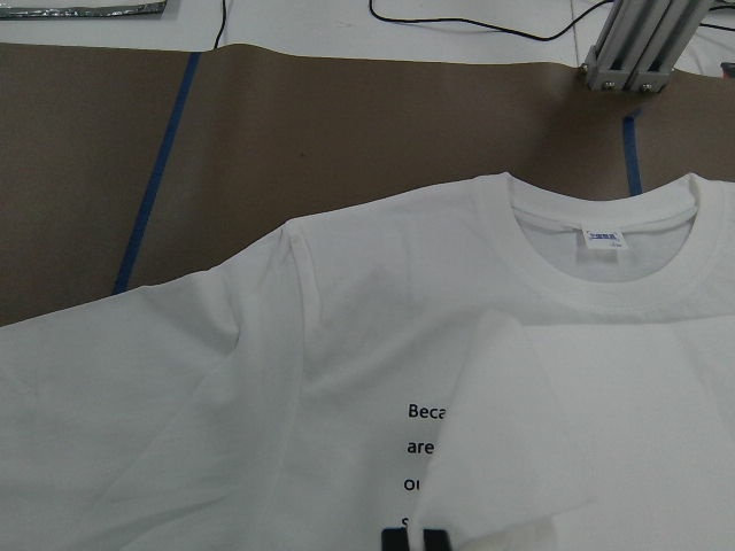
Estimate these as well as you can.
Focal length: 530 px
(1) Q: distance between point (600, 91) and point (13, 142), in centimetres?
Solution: 52.5
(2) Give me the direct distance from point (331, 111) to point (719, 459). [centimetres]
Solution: 39.4
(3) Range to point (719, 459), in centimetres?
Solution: 33.9
